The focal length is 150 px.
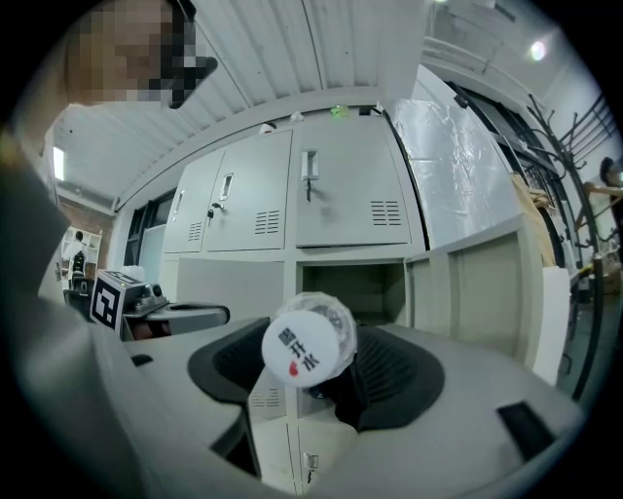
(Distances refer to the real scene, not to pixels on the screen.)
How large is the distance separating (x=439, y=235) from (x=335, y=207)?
9.85 inches

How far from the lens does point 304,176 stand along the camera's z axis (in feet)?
1.131

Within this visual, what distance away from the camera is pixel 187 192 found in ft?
1.588

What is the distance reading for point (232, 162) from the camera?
0.452m

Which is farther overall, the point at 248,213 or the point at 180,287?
the point at 248,213

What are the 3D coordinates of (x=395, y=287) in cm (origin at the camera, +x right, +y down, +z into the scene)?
(29.0, 13.9, 46.2)

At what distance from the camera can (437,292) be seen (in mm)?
174

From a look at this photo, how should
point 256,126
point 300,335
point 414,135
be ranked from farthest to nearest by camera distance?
point 256,126 > point 414,135 > point 300,335

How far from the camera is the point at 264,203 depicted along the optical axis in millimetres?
382

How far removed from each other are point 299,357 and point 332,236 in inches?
10.32

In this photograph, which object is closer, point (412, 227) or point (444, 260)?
point (444, 260)

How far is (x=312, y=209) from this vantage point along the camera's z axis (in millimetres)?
326

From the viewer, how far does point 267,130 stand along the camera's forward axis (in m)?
0.455

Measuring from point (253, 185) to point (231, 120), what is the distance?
144.1cm

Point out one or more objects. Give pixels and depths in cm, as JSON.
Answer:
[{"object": "bottle", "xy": [308, 348], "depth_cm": 6.5}]

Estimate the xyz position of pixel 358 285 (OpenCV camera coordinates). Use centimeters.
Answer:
(22.4, 18.4, 67.9)

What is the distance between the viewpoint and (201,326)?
14.3 cm

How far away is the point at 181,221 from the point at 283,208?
44.1 cm
